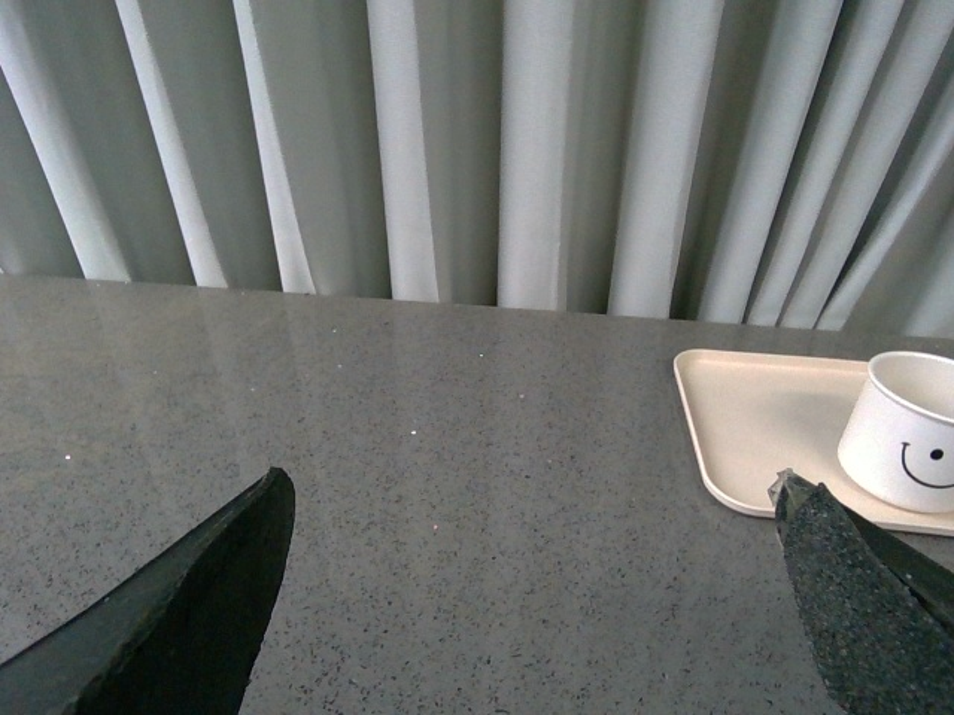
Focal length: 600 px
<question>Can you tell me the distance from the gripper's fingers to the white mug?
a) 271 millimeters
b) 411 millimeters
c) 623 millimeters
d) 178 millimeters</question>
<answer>b</answer>
